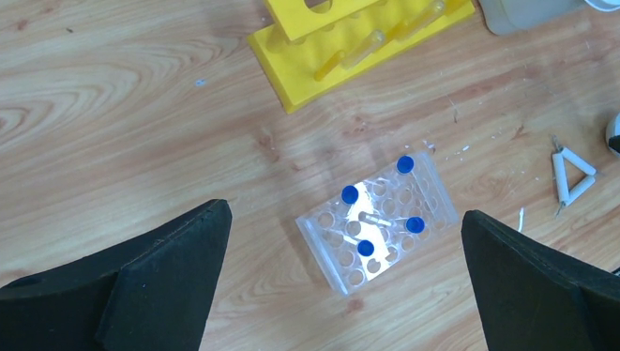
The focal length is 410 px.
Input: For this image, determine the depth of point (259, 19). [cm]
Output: About 37.1 centimeters from the camera.
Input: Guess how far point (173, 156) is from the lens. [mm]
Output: About 351 millimeters from the camera.
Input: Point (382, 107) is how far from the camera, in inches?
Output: It's roughly 15.7 inches from the lens.
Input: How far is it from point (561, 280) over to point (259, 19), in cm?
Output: Estimated: 35.0 centimeters.
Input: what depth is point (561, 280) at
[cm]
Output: The camera is 7.8 centimeters from point (561, 280).
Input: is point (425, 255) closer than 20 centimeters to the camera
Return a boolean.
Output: false
